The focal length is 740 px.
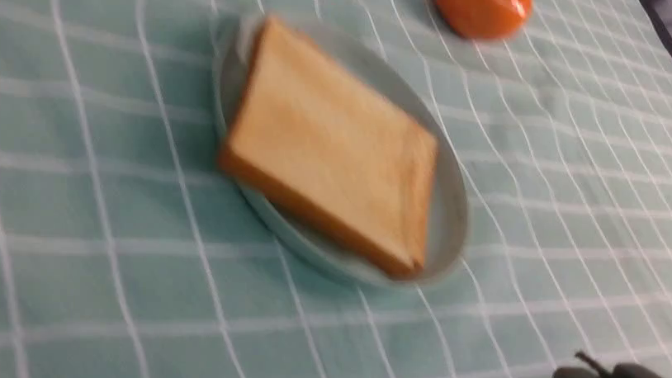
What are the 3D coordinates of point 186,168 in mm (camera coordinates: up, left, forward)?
(10, 74, 367)

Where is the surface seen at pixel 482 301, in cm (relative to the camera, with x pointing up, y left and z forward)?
(-7.2, -9.3, 47.3)

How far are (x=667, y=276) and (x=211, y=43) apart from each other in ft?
1.423

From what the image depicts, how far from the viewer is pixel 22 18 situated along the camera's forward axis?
1.170 feet

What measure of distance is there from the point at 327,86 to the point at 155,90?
103 mm

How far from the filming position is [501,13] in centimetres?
61.1

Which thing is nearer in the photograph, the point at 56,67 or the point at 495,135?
the point at 56,67

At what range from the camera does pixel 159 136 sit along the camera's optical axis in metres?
0.368

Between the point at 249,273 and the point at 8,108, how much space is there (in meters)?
0.130

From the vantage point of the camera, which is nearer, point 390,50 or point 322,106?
point 322,106

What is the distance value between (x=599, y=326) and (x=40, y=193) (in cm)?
39.8

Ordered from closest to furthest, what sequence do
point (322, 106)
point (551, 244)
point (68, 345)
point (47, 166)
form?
point (68, 345) < point (47, 166) < point (322, 106) < point (551, 244)

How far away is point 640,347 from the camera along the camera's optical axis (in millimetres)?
550

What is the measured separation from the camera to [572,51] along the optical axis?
796 mm

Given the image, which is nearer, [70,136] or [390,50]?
[70,136]

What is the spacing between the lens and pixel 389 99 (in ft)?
1.717

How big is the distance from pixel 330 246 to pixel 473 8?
1.017 ft

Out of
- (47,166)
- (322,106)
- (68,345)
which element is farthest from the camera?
(322,106)

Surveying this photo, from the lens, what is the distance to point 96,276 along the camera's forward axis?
300mm

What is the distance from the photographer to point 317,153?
39.7 cm

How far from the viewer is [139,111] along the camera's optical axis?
37.0 cm

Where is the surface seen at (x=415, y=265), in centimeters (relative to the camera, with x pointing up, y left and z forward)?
(-4.1, -4.3, 40.2)

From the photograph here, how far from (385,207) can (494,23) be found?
268 mm
